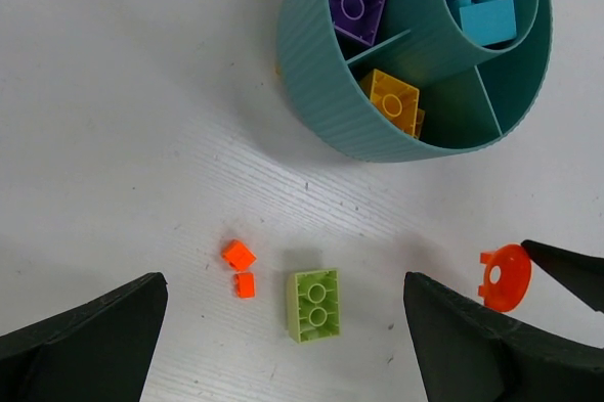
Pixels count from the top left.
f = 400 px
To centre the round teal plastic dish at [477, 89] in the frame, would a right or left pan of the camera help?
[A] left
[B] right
[B]
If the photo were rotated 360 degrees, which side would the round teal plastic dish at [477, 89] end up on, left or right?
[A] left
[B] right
[B]
